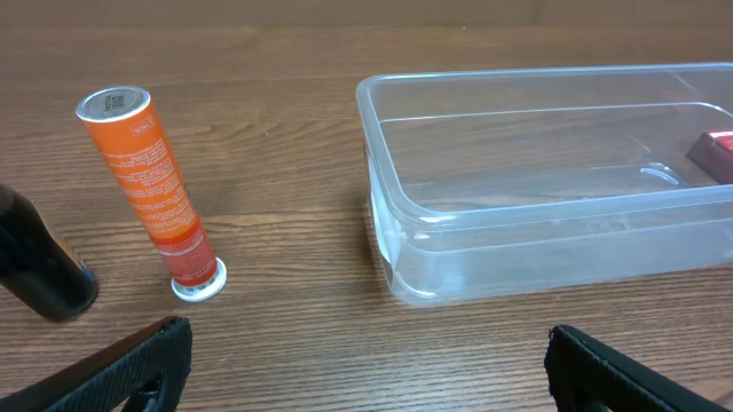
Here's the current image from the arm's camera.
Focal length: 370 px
Measured from the camera, point 255,45 is 19.3 inches away.
Measured from the camera, point 276,301 is 9.5 inches away.
Measured from the camera, point 446,311 is 9.6 inches away.
Measured from the camera, point 583,269 is 9.6 inches away.
Measured from the camera, point 677,144 is 13.0 inches away.
Measured from the camera, point 412,136 is 11.1 inches away.
From where the picture was taken, point 661,391 is about 2.4 inches away.
